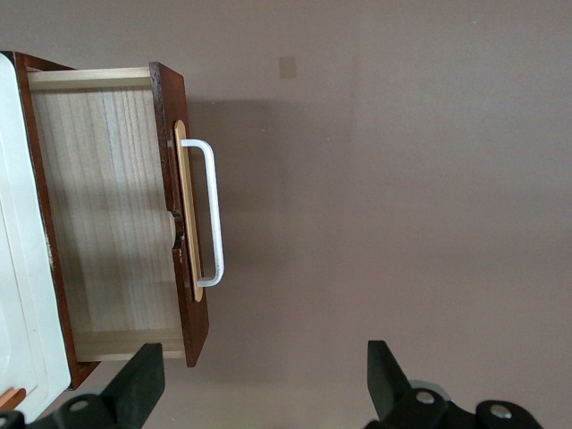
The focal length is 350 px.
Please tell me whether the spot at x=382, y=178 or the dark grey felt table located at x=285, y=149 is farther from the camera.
No dark grey felt table in this image

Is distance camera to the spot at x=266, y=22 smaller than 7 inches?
No

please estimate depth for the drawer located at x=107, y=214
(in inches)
16.1 inches

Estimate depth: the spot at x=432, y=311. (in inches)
22.6 inches

